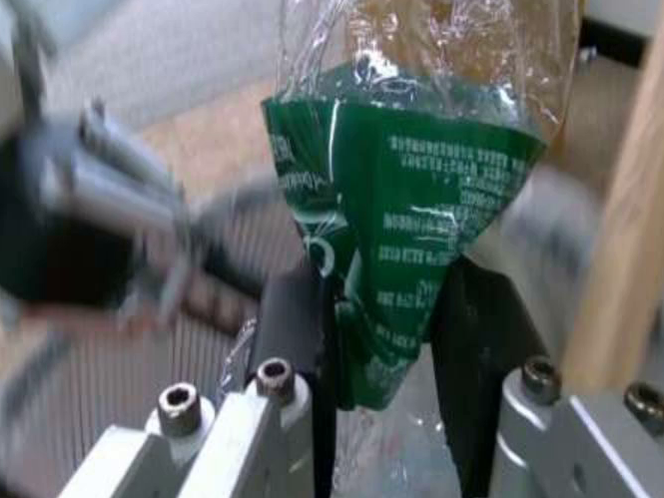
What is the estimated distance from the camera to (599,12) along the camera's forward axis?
1.002m

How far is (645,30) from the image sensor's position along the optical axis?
920mm

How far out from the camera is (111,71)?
1.222 metres

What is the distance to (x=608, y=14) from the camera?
986 millimetres

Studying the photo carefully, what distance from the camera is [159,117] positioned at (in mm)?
1024

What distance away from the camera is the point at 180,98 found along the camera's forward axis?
1.066 metres

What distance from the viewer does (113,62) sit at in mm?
1258

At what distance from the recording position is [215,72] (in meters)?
1.123

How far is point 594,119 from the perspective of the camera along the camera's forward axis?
777mm
